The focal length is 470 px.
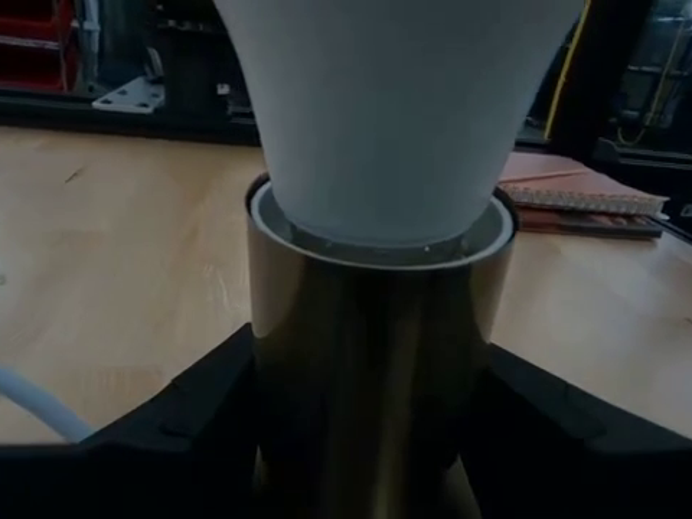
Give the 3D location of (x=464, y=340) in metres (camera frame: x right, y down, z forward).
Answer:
(0.018, 0.012, 0.071)

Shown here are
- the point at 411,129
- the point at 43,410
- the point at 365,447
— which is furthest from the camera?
the point at 43,410

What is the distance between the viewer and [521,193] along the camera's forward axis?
0.275m

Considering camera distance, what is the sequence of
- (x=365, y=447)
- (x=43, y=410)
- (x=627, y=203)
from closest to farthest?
(x=365, y=447) < (x=43, y=410) < (x=627, y=203)

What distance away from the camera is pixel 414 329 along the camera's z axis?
2.58 inches

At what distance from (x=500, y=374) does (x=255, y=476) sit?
52mm

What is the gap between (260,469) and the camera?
0.304ft

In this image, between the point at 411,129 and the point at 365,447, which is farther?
the point at 365,447

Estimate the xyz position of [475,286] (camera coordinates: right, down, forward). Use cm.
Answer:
(1.8, 0.4, 6.6)

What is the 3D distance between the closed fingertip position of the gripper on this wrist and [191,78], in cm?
32.3

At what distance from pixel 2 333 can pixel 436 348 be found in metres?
0.139

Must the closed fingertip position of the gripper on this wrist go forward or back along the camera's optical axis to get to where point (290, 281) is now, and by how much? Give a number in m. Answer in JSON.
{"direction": "back", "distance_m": 0.045}

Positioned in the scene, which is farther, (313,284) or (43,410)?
(43,410)

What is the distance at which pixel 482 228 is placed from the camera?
0.071 m

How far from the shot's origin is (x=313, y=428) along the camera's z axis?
0.076 meters

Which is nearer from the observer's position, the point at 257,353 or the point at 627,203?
the point at 257,353

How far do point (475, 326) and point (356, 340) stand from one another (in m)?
0.018

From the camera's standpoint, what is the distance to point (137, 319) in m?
0.154

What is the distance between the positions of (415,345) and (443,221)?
0.058 ft

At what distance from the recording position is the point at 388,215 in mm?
61

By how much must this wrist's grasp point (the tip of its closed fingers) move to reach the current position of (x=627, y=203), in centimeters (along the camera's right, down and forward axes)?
(16.5, -5.3, 17.8)

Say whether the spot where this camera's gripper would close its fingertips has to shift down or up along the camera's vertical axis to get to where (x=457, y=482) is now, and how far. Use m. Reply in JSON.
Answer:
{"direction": "down", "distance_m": 0.029}

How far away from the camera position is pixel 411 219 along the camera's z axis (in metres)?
0.062

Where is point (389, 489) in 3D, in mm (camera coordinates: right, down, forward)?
(8, 40, 81)

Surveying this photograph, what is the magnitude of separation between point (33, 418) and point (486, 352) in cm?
11.0

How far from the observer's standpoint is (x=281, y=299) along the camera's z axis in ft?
0.222
